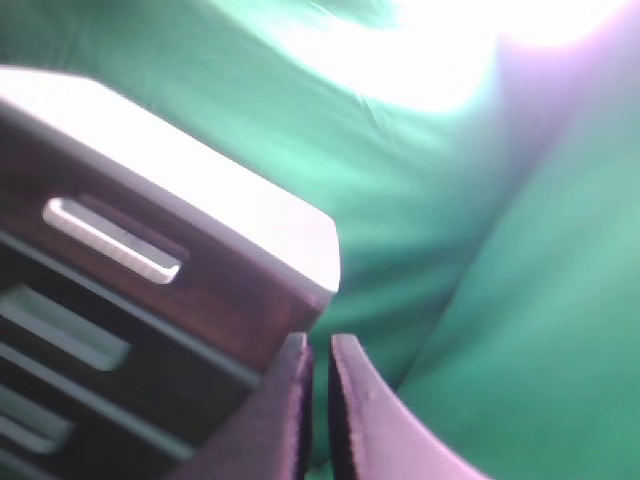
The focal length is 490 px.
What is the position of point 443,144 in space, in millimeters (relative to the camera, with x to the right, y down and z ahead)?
(142, -90, 574)

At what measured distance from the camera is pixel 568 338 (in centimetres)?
47.2

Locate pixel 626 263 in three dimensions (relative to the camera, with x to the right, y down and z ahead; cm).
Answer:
(27.3, 3.7, 44.5)

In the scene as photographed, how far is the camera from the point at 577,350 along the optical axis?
1.513 ft

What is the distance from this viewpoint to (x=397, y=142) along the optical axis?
0.569 metres

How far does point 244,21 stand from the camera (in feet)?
1.737

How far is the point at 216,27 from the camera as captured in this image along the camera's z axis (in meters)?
0.532

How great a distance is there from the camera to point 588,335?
45.7 centimetres

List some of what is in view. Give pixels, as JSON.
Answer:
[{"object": "white bar handle", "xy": [110, 240]}]

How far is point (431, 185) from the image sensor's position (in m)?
0.586

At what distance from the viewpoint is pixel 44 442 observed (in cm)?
40.9
